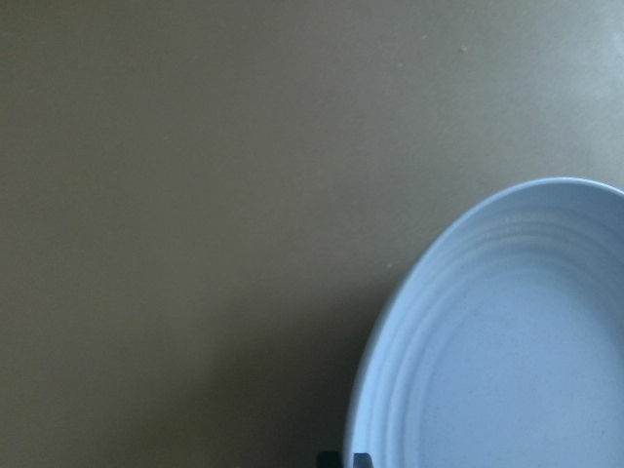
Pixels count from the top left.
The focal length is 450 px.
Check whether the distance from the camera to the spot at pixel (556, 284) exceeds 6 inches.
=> Yes
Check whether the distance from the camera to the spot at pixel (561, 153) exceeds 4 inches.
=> Yes
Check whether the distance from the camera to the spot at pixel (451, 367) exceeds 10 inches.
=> No
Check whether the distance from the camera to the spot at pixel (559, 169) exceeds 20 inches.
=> No
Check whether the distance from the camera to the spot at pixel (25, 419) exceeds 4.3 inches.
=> Yes
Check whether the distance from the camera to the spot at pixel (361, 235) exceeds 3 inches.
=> Yes
